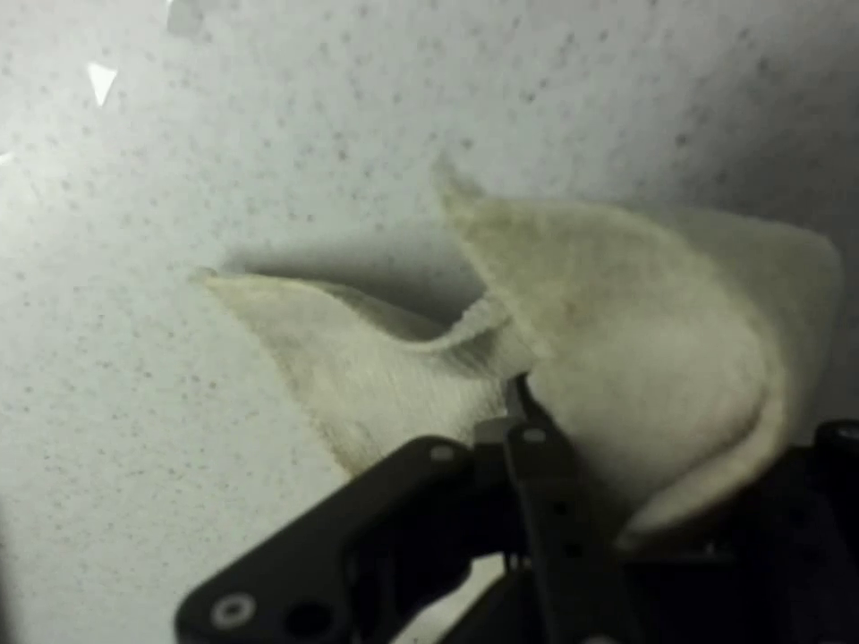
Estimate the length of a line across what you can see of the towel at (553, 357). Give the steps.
Physical span ≈ 13.9 cm
Edge pixels: (211, 291), (805, 406)
Span in the image = sqrt((805 - 211)^2 + (406 - 291)^2) = 605 px
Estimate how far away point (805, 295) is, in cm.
12.8
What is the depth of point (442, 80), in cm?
13.9
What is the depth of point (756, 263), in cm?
12.7
